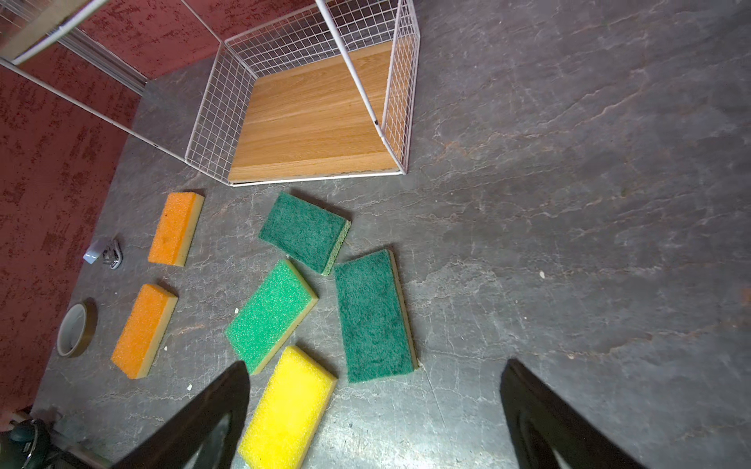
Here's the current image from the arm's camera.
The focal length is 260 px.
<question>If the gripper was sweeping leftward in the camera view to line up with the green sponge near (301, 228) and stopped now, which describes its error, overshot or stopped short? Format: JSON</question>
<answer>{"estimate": "stopped short"}</answer>
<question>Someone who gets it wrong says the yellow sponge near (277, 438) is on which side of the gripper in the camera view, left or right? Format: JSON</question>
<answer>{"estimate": "right"}</answer>
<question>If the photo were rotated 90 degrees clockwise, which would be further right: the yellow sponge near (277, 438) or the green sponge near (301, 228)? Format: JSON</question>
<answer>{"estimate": "the green sponge"}</answer>
